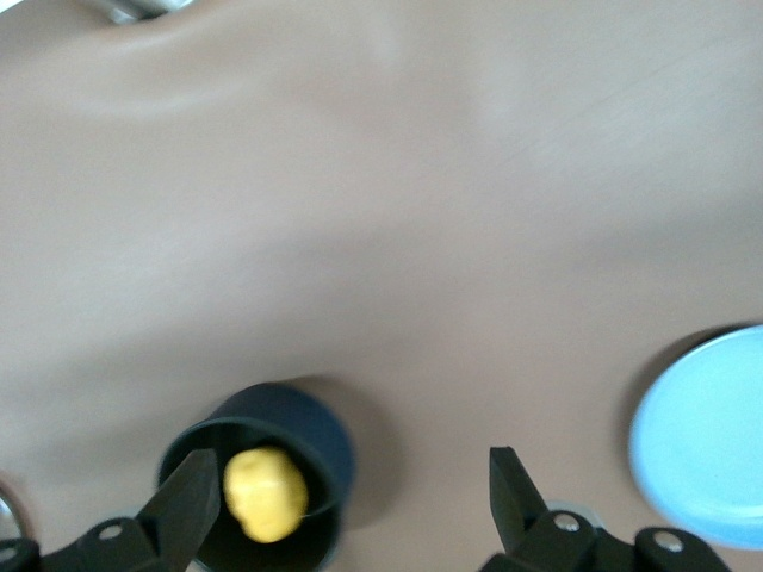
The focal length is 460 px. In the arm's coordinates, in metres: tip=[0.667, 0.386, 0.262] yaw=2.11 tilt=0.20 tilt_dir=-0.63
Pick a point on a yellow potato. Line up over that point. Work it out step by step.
Yellow potato: at (264, 485)
Going straight down, the gripper lands at: (422, 298)
Gap right in the picture ≈ -0.139 m
Gap up in the picture ≈ -0.165 m
Picture right, in the arm's axes = (cos(yaw), sin(yaw)) = (cos(2.11), sin(2.11)) = (-0.513, 0.858)
Picture up, in the arm's axes = (-sin(yaw), cos(yaw)) = (-0.858, -0.513)
Move = gap right * picture right + gap up * picture up = -0.139 * (-0.513, 0.858) + (-0.165) * (-0.858, -0.513) = (0.213, -0.035) m
Target = tip + move = (0.667, 0.386) + (0.213, -0.035) = (0.880, 0.351) m
Length of the move = sqrt(0.213^2 + (-0.035)^2) = 0.216 m
Lined up before the move (within 0.02 m)? 0.216 >= 0.02, so no
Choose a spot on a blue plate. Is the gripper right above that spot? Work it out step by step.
Blue plate: at (698, 422)
Going straight down, the gripper lands at: (422, 298)
Gap right in the picture ≈ 0.236 m
Gap up in the picture ≈ -0.102 m
Picture right, in the arm's axes = (cos(yaw), sin(yaw)) = (cos(2.11), sin(2.11)) = (-0.513, 0.858)
Picture up, in the arm's axes = (-sin(yaw), cos(yaw)) = (-0.858, -0.513)
Move = gap right * picture right + gap up * picture up = 0.236 * (-0.513, 0.858) + (-0.102) * (-0.858, -0.513) = (-0.034, 0.255) m
Target = tip + move = (0.667, 0.386) + (-0.034, 0.255) = (0.633, 0.641) m
Length of the move = sqrt((-0.034)^2 + 0.255^2) = 0.257 m
Lined up (within 0.02 m)? 0.257 >= 0.02, so no
